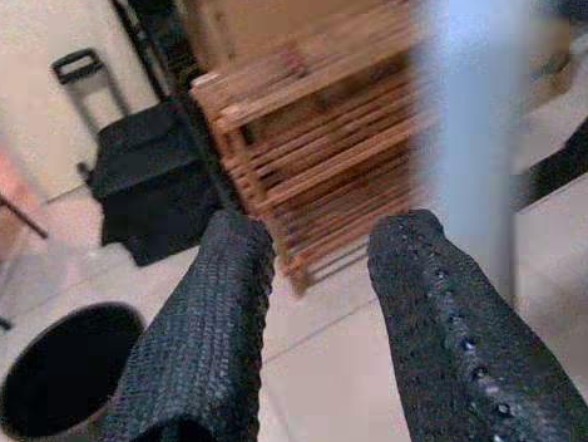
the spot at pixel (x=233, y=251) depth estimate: 8.0 centimetres
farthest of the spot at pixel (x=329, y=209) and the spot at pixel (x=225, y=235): the spot at pixel (x=329, y=209)
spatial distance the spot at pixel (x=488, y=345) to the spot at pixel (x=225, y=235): 4.3 centimetres
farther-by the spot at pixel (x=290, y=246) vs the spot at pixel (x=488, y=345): 105.9 centimetres
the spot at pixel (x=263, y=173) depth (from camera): 102.2 centimetres
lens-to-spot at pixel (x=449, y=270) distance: 7.5 centimetres
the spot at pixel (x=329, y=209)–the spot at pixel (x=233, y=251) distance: 108.9 centimetres
